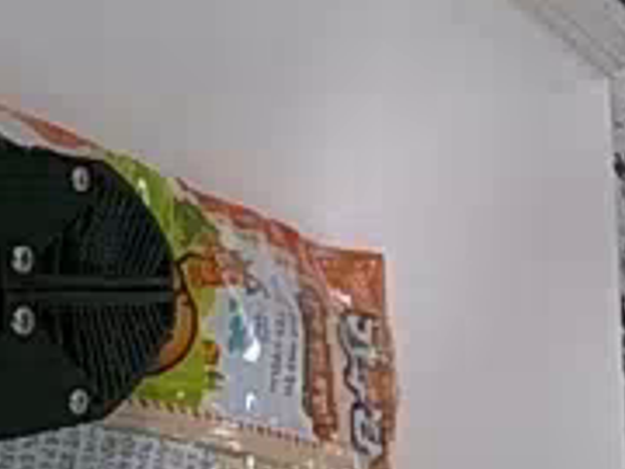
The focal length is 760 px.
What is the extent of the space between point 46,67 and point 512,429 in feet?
0.91

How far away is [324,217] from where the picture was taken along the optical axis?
35.1cm

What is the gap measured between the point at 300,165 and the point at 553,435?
0.691 ft

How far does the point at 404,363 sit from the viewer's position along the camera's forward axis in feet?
1.16

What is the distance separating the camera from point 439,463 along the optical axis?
0.35 m

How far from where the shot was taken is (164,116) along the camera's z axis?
313 mm

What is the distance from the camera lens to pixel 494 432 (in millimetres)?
380

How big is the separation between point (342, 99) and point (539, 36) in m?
0.21

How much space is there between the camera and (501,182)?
17.57 inches

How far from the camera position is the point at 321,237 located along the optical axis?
345mm

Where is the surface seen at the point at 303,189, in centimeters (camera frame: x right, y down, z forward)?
(-0.3, -2.0, 34.7)

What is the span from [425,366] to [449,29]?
0.21 metres

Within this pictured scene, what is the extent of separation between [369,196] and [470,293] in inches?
3.15

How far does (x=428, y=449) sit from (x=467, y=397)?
41 millimetres

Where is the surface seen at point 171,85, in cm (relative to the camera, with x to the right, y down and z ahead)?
(-5.5, -6.0, 31.9)

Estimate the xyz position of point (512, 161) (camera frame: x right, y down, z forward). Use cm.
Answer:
(12.4, -4.5, 45.8)

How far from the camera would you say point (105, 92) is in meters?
0.30

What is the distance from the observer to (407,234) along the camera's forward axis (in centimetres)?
38.2
